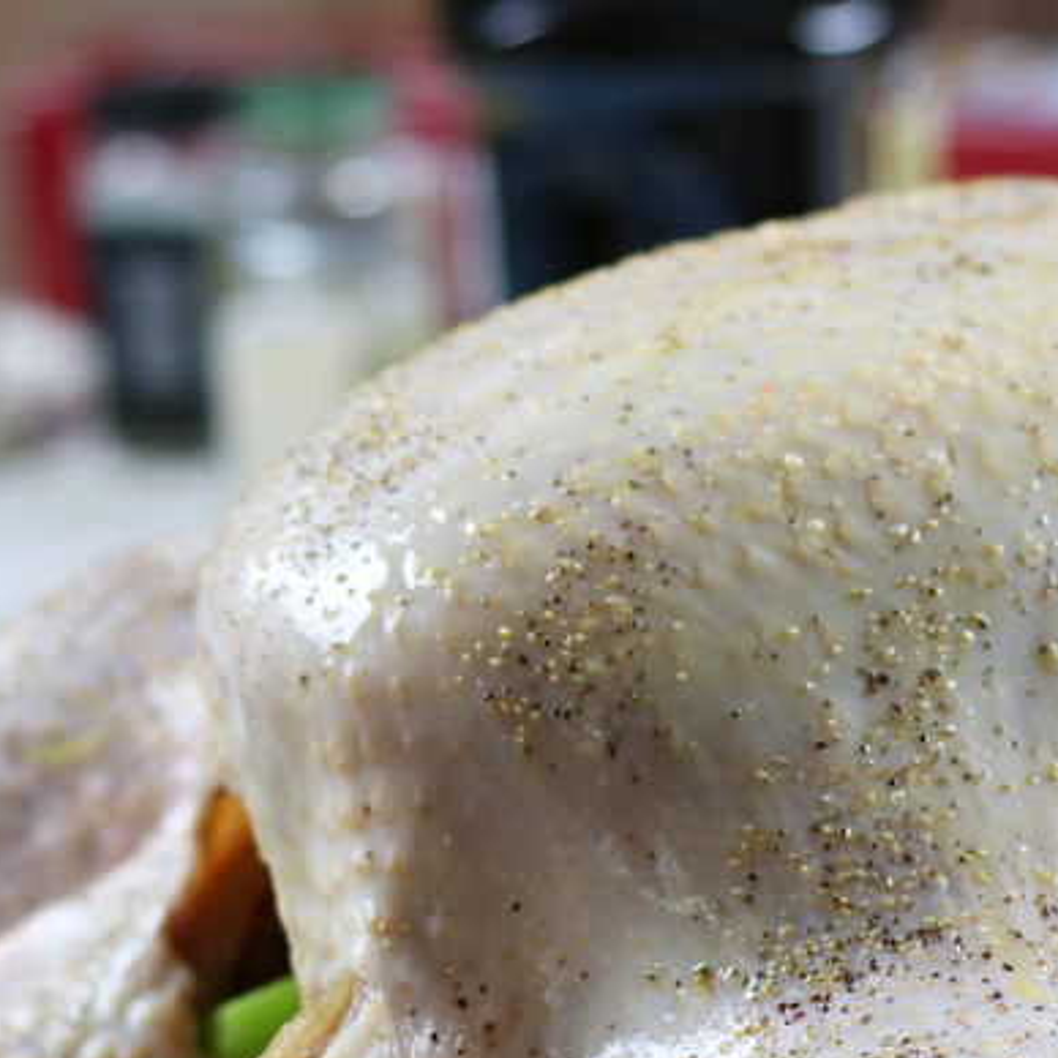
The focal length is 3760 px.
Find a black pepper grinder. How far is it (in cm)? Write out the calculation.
Pixel: (156, 249)
Edge pixels: (156, 445), (159, 80)
Size in the image = sqrt((159 - 156)**2 + (445 - 80)**2) = 365 px
Physical size ~ 10.5 cm
Distance from the camera = focal length * physical size / size in the image = 3760 * 10.5 / 365 = 108.2 cm
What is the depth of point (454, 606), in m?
0.630
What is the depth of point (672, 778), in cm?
62.8
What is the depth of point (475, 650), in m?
0.629
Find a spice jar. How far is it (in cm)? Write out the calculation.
Pixel: (317, 260)
Edge pixels: (252, 478), (350, 74)
Size in the image = sqrt((350 - 252)**2 + (478 - 74)**2) = 416 px
Physical size ~ 11.3 cm
Distance from the camera = focal length * physical size / size in the image = 3760 * 11.3 / 416 = 102.1 cm
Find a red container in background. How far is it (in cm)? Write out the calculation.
Pixel: (238, 58)
Edge pixels: (4, 134), (473, 134)
Size in the image = 473 - 4 = 469 px
Physical size ~ 14.6 cm
Distance from the camera = focal length * physical size / size in the image = 3760 * 14.6 / 469 = 117.0 cm
